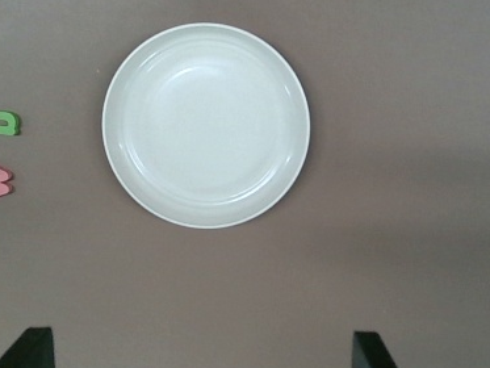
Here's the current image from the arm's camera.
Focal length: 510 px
**Question:** The distance from the gripper fingertips to the beige plate at (x=208, y=126) is what?
**Answer:** roughly 35.5 centimetres

